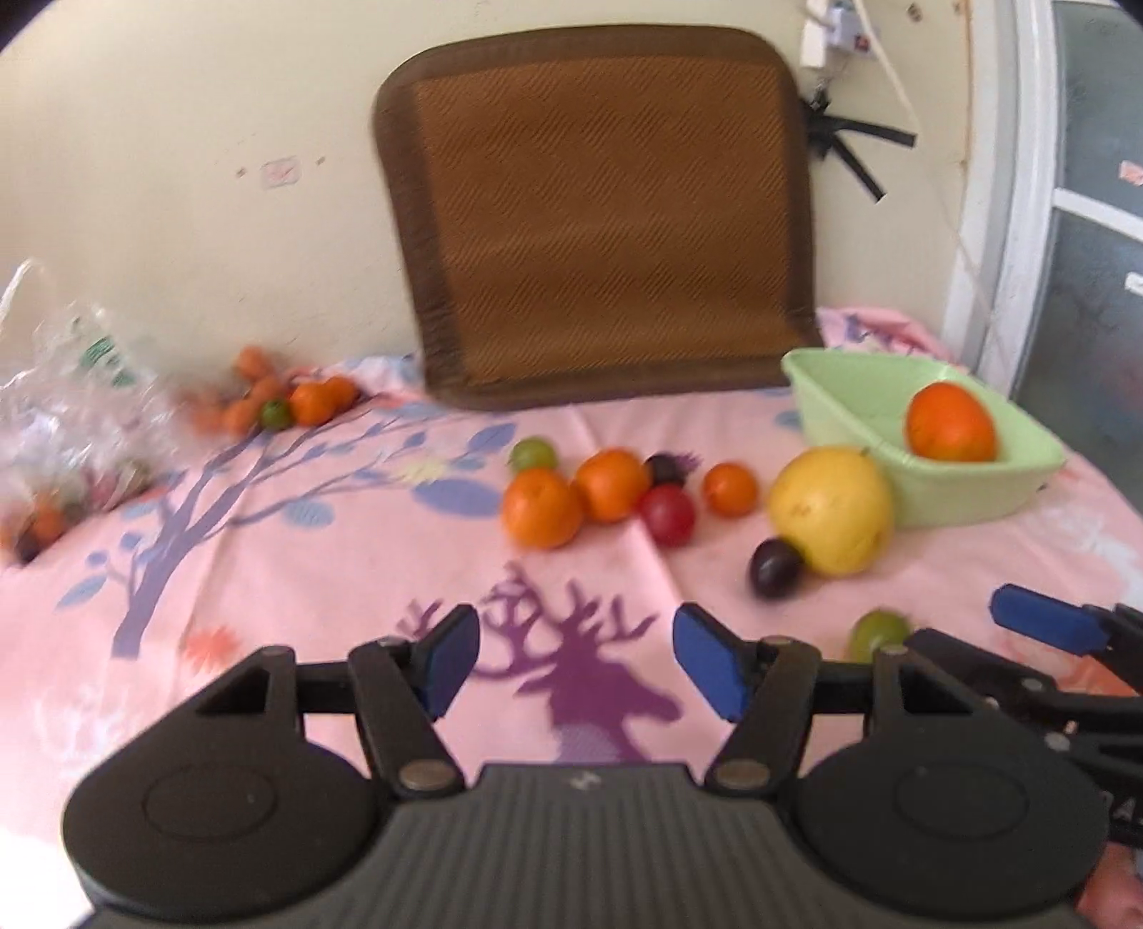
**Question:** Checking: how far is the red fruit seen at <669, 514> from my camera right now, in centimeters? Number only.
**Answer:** 24.8

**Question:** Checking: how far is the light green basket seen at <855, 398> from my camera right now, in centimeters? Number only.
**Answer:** 36.5

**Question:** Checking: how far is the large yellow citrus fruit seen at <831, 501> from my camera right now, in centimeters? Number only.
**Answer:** 20.8

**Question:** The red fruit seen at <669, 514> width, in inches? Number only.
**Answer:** 1.0

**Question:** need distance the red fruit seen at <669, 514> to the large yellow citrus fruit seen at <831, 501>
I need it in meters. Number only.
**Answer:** 0.076

